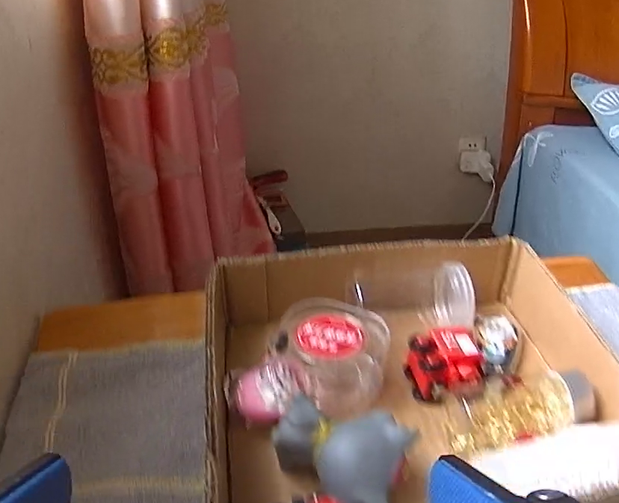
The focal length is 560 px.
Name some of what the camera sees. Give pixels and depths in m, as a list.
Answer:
- cardboard box [215, 393]: 0.293 m
- pink pig keychain [256, 389]: 0.318 m
- grey elephant toy [353, 446]: 0.281 m

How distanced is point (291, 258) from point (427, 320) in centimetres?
12.2

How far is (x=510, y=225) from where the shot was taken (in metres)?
1.37

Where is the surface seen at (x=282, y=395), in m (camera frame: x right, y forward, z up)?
(-0.015, 0.307, -0.081)

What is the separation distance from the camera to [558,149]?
1162 millimetres

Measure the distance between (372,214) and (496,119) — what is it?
0.45 metres

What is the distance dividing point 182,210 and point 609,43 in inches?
46.17

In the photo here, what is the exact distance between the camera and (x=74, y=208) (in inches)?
24.61

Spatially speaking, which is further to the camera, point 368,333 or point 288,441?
point 368,333

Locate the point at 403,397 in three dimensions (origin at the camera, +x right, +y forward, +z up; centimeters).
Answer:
(6.5, 36.6, -9.7)

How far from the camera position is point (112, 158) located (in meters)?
0.69

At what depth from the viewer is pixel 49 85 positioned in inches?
21.92

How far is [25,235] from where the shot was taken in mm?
456

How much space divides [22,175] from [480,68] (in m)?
1.25

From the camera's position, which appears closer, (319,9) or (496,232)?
(319,9)

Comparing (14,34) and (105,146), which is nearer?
(14,34)

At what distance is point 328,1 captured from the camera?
4.145ft

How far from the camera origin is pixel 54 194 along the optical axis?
55.4 cm
